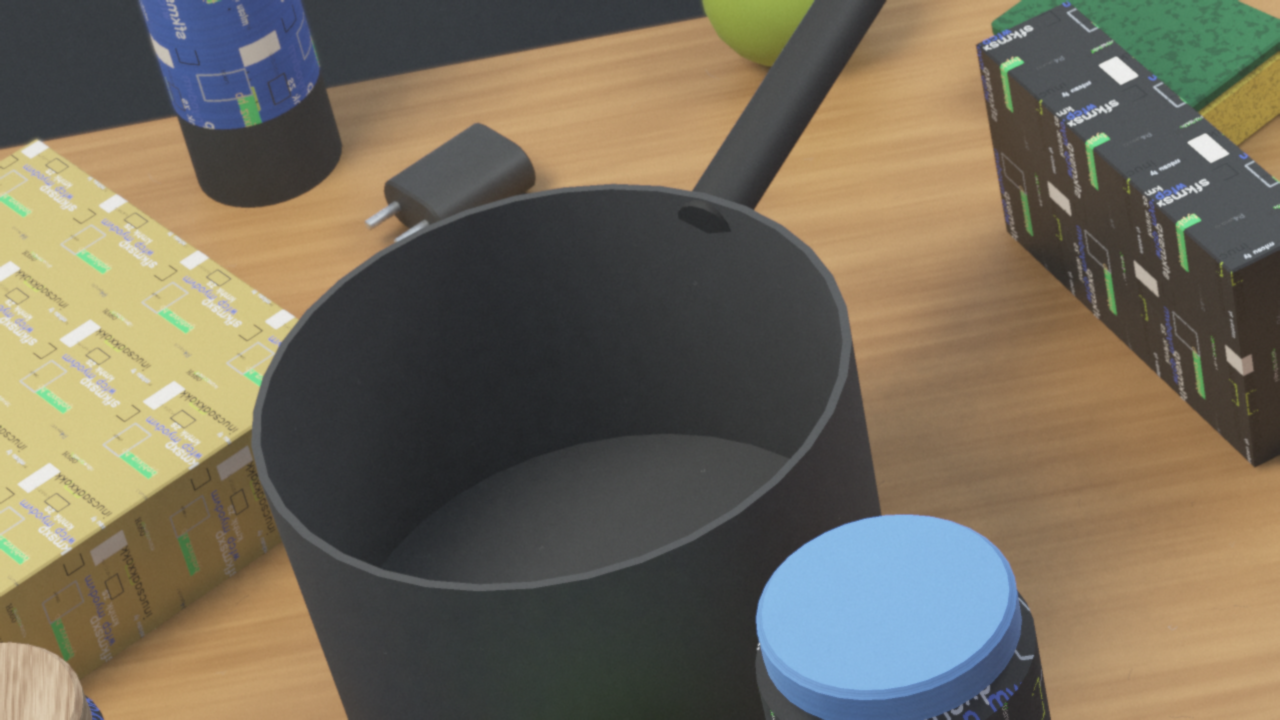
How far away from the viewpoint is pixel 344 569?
132.3 centimetres

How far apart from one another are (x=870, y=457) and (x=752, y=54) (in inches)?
11.98

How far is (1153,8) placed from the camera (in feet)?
5.239

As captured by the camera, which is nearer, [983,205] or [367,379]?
[367,379]

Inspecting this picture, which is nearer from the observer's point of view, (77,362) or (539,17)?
(77,362)

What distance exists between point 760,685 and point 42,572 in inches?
12.65

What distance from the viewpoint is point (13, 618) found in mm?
1440

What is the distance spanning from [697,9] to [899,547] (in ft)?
6.516

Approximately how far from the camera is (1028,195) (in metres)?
1.527

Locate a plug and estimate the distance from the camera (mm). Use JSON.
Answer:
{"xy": [456, 179], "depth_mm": 1618}

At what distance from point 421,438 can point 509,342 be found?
4.6 cm

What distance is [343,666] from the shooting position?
1.379 m

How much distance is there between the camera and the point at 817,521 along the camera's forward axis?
133.7 centimetres

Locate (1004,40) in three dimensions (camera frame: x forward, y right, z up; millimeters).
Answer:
(1507, 131, 115)

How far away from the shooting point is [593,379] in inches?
58.87

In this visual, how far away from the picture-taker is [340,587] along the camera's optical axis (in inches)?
52.52

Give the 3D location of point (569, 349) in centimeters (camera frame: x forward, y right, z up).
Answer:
(148.6, -2.5, 0.4)

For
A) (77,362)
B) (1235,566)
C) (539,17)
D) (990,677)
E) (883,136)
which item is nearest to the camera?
(990,677)
